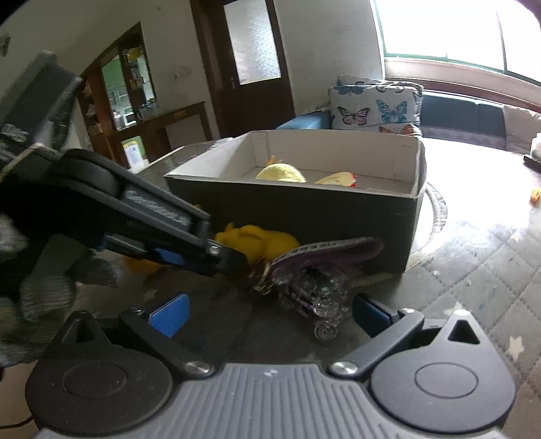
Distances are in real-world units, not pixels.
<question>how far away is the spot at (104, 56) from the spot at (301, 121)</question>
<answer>3.60 metres.</answer>
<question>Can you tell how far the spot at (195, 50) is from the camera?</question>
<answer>1.95 metres.</answer>
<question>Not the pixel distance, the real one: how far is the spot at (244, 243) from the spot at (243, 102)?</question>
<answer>2.51 metres.</answer>
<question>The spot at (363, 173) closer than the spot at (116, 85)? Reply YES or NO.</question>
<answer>YES.</answer>
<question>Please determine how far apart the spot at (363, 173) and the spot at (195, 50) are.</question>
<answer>2.55 metres.</answer>
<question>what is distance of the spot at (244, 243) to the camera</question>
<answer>0.21 metres.</answer>
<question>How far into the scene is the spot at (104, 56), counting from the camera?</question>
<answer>2.49 metres.</answer>
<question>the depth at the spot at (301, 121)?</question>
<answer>1.38 metres.</answer>
